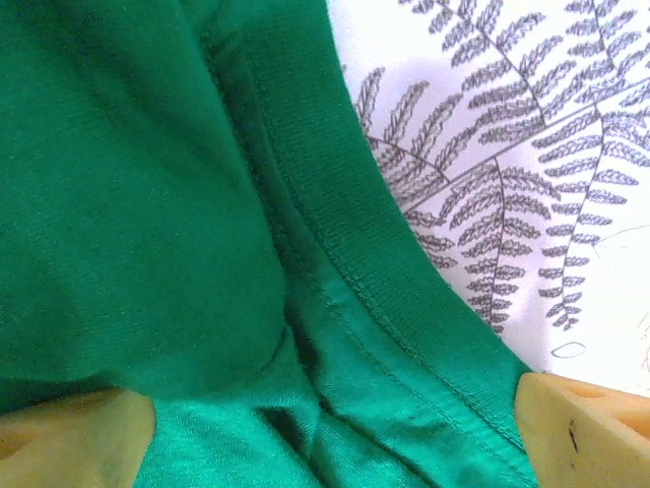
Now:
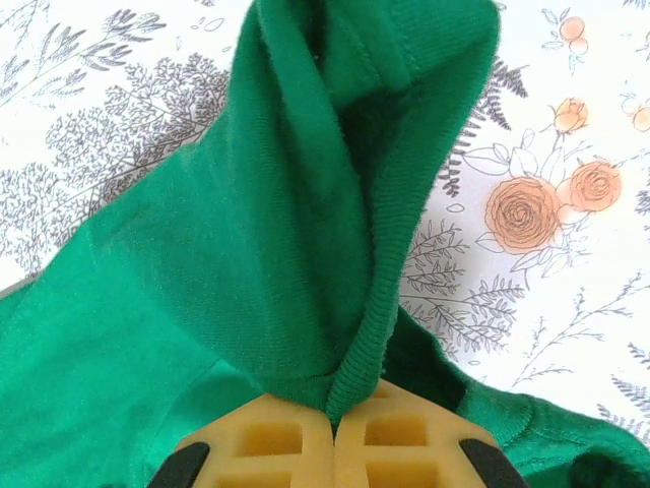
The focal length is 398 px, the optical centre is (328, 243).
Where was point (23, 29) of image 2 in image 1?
out of view
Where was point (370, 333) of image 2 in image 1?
moved
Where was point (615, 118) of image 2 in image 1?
out of view
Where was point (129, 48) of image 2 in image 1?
out of view
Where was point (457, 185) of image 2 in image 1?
[577, 306]
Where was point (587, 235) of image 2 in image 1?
out of view
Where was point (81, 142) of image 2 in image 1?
out of view
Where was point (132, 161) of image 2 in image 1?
out of view
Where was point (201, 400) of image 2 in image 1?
out of view
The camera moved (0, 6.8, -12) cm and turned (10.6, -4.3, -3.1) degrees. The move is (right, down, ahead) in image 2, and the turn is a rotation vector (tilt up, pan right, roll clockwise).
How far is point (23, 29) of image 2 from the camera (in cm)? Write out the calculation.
In image 1: out of view, so can't triangulate
Depth by eye ≈ 20.5 cm
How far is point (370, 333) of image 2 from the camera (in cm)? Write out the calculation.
In image 1: it moved, so can't triangulate
Depth by eye ≈ 7.6 cm
